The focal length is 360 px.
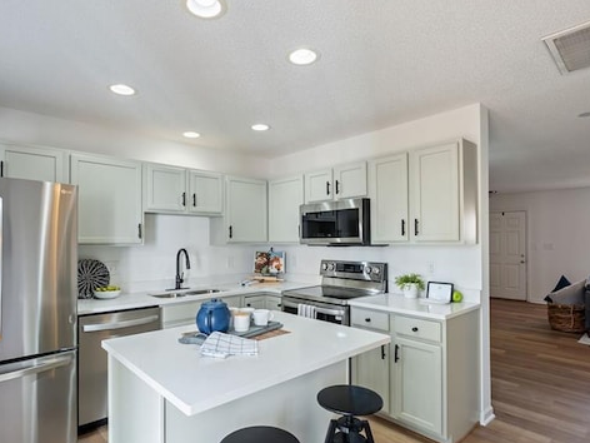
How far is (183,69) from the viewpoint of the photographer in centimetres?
223

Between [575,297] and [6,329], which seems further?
[575,297]

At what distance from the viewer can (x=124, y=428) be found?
1600 mm

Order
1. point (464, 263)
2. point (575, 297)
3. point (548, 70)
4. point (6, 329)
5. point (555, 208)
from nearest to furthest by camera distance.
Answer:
point (6, 329)
point (548, 70)
point (464, 263)
point (575, 297)
point (555, 208)

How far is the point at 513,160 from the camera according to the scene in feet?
16.5

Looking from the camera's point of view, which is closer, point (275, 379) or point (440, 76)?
point (275, 379)

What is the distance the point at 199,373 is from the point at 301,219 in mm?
2652

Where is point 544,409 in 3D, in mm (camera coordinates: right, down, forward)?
(2109, 1605, 3106)

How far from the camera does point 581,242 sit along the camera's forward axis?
7.56 meters

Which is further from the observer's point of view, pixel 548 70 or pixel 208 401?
pixel 548 70

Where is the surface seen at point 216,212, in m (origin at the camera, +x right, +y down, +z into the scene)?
(-0.85, -0.09, 3.82)

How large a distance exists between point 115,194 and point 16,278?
1.18m

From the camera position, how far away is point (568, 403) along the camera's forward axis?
324 centimetres

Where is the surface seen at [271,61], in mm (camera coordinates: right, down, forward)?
(-145, -945, 2173)

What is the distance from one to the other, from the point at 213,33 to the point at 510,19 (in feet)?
4.80

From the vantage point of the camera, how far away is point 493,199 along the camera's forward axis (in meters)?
8.75

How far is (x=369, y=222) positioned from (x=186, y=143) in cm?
213

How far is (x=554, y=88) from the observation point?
270 cm

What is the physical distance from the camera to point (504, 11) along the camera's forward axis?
1784 millimetres

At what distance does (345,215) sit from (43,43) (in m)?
2.57

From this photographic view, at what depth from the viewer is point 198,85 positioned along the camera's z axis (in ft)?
8.10

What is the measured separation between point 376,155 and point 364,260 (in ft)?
3.43

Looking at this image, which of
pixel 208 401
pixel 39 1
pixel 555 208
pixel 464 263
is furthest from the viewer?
pixel 555 208
